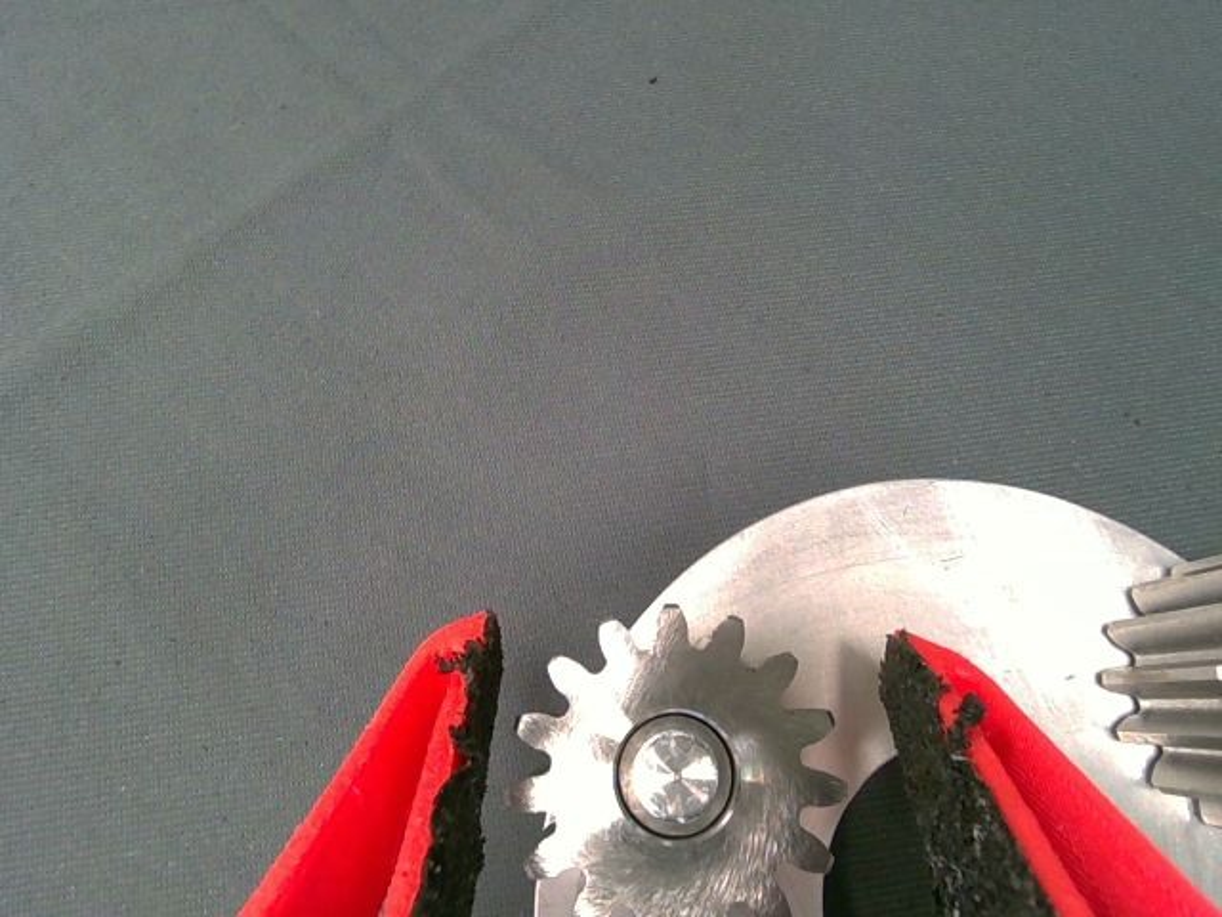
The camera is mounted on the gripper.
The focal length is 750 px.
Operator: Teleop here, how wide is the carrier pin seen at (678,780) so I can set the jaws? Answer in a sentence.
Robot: Width-wise, the carrier pin seen at (678,780) comes in at 0.013 m.
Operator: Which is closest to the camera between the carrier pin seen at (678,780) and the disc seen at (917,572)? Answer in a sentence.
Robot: From the camera's viewpoint, the closer of the carrier pin seen at (678,780) and the disc seen at (917,572) is the carrier pin.
